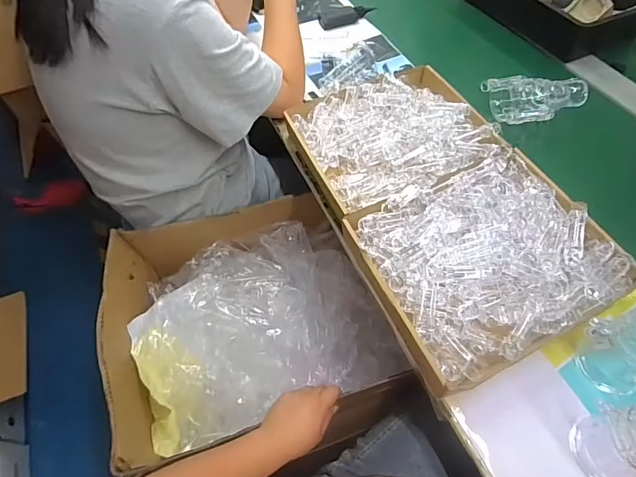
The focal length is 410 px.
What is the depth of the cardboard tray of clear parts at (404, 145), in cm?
70.9
